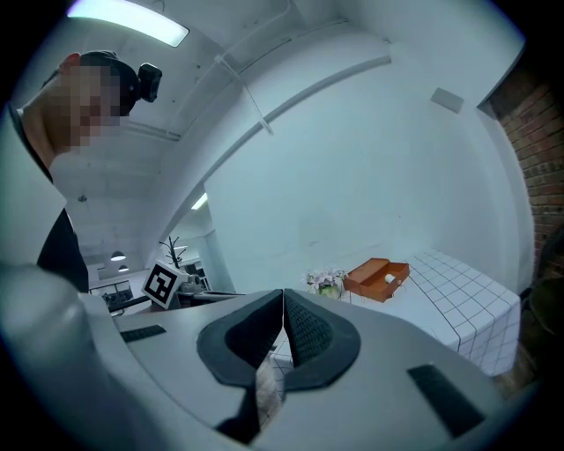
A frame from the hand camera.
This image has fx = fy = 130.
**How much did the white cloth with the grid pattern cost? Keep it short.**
The photo can't tell me that.

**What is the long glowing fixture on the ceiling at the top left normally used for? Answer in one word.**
Lighting

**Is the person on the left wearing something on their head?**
Yes, a dark cap.

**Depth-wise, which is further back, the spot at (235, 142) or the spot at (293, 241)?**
spot at (235, 142)

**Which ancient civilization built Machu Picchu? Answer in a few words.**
The Inca civilization.

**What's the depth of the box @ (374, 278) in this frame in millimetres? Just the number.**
572

